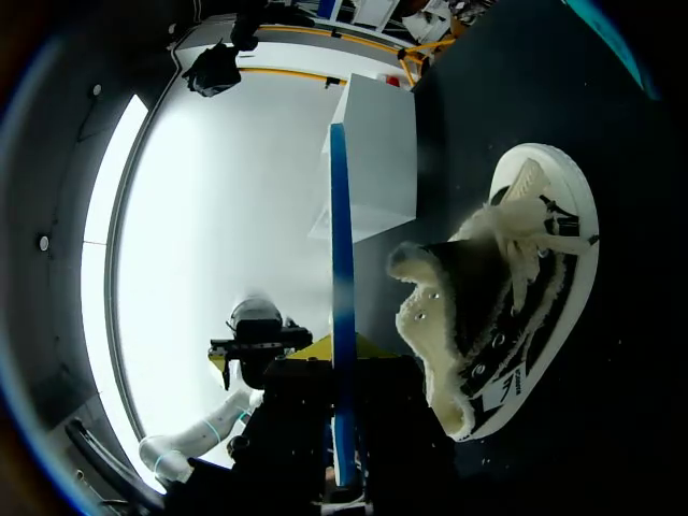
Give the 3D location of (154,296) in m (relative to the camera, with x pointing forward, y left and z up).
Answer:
(1.288, 1.502, -0.320)

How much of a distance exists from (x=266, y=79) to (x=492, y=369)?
2.144 meters

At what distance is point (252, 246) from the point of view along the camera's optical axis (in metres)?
1.489

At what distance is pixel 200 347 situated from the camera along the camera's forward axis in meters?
1.348

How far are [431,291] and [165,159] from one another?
212.2cm

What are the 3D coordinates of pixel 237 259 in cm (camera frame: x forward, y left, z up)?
(146.6, 76.2, -3.0)

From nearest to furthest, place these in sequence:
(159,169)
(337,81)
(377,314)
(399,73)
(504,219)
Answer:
(504,219) → (377,314) → (337,81) → (159,169) → (399,73)

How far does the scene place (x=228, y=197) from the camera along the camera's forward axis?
1.433 metres

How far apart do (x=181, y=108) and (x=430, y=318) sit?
2404 mm

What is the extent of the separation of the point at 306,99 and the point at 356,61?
622 mm

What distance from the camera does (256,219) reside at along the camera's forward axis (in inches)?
58.50

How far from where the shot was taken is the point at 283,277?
154.2 cm

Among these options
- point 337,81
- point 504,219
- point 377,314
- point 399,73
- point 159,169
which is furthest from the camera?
point 399,73

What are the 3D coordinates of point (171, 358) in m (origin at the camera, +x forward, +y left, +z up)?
(1.252, 1.371, -0.811)

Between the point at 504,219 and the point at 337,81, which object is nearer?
the point at 504,219

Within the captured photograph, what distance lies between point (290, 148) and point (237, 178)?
17.58 inches

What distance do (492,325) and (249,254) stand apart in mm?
1580

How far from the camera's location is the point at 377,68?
1.534 meters

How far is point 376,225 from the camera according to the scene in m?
0.436

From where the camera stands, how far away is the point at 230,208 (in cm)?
144.1

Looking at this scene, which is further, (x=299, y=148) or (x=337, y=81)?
(x=299, y=148)

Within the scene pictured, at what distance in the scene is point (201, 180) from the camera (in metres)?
1.383

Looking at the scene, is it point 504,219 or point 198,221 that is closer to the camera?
point 504,219
